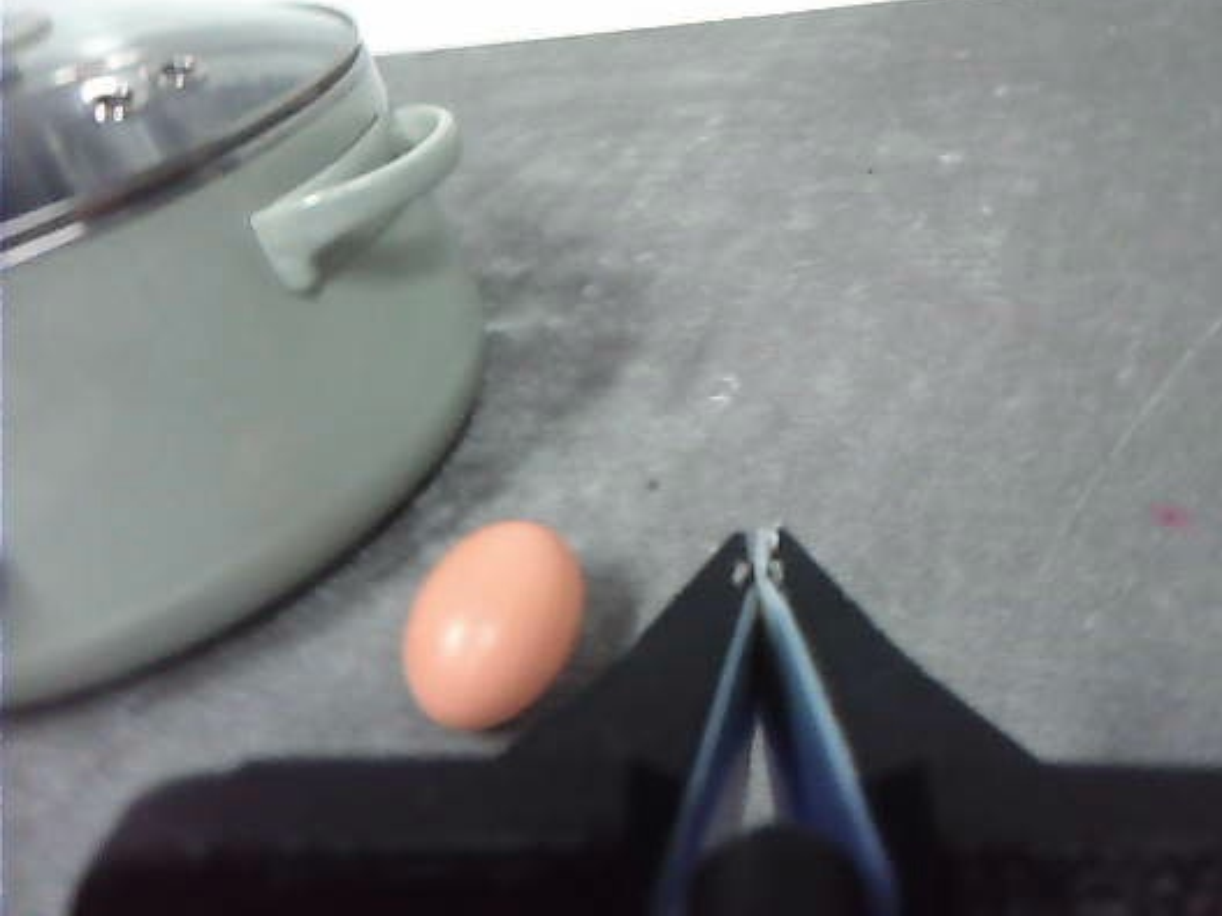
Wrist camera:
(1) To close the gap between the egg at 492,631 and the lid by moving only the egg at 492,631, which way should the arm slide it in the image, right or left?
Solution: left
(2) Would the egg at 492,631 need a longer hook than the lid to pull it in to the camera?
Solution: no
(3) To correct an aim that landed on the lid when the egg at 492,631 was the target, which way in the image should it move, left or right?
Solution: right
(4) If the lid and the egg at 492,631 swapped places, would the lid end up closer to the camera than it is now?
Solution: yes
